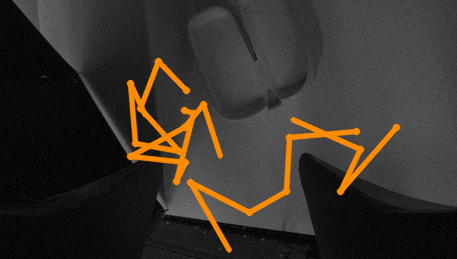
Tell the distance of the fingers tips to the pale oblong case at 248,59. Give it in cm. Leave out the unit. 22.3
